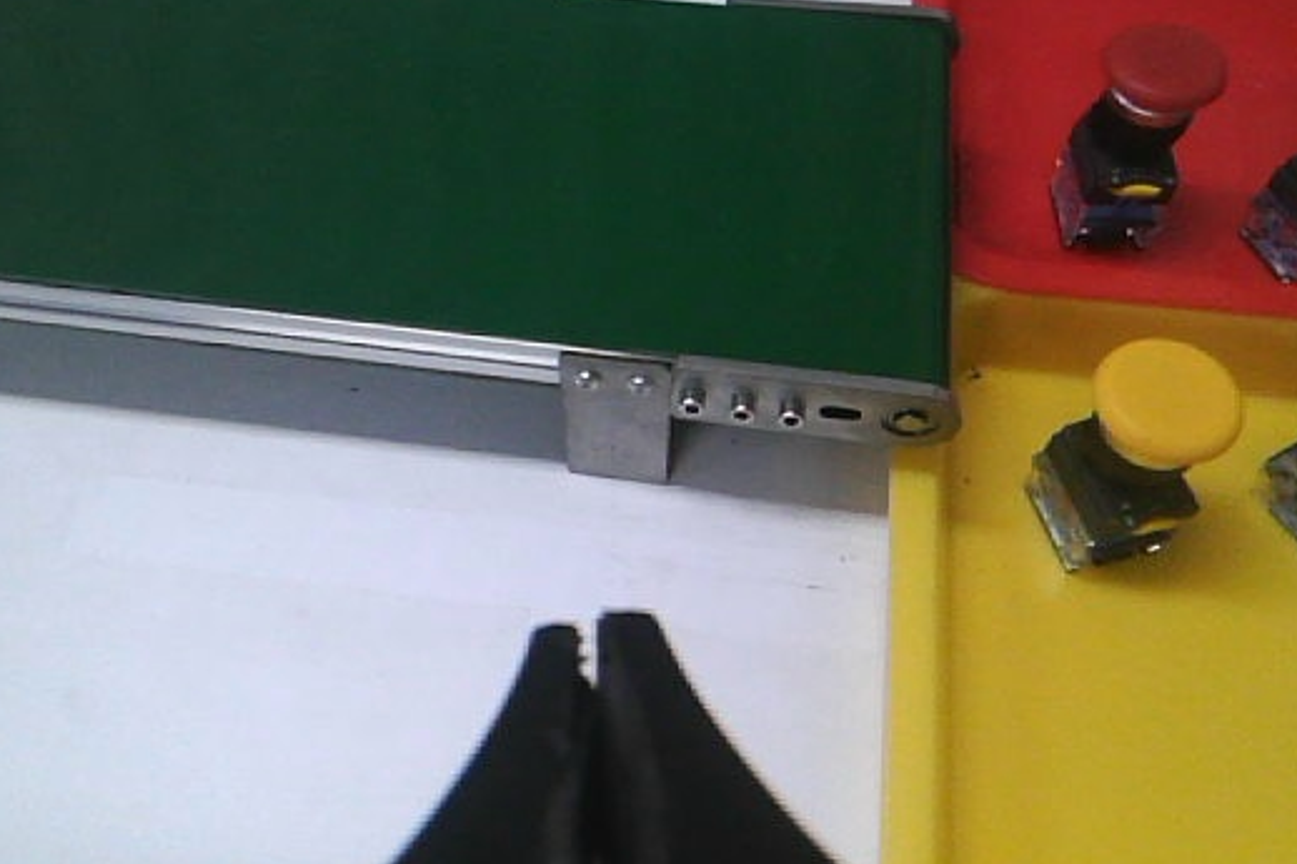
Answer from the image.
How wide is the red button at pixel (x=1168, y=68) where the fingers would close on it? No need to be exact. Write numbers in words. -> four centimetres
